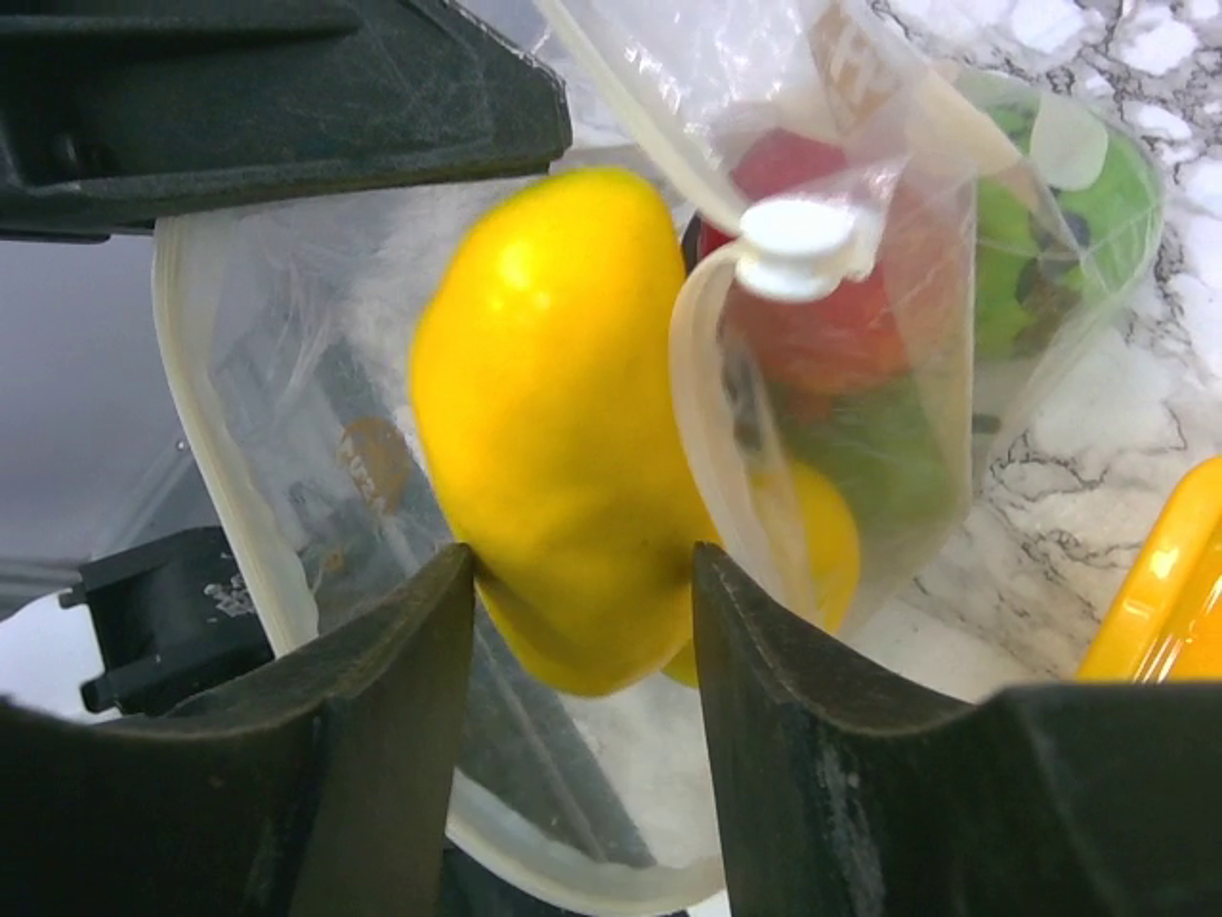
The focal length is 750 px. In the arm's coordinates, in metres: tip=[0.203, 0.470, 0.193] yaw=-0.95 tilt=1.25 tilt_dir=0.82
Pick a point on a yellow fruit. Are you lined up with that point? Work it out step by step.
Yellow fruit: at (541, 363)
Where the gripper would land if lowered vertically: (585, 561)
Offset right in the image ≈ 0.015 m, ignoring height (the point only appears left of the landing spot because of the viewpoint)
Offset up in the image ≈ 0.023 m
Image right, in the arm's axes = (cos(yaw), sin(yaw)) = (cos(-0.95), sin(-0.95)) = (0.582, -0.813)
Image up, in the arm's axes = (-sin(yaw), cos(yaw)) = (0.813, 0.582)
Move = offset right * image right + offset up * image up = 0.015 * (0.582, -0.813) + 0.023 * (0.813, 0.582) = (0.027, 0.001) m
New position = tip + move = (0.203, 0.470) + (0.027, 0.001) = (0.230, 0.471) m
Length of the move = sqrt(0.027^2 + 0.001^2) = 0.027 m
Lined up (within 0.02 m)? 0.027 >= 0.02, so no
